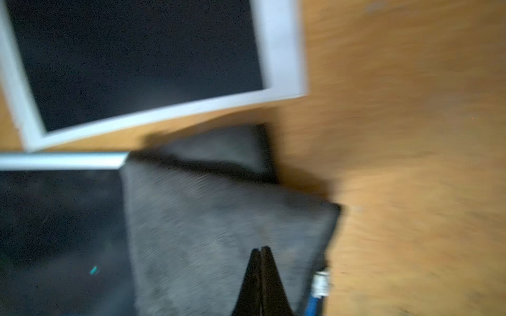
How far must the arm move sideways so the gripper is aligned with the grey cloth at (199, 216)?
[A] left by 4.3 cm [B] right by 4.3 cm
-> A
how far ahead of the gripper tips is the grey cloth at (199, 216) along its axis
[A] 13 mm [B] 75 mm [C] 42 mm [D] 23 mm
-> C
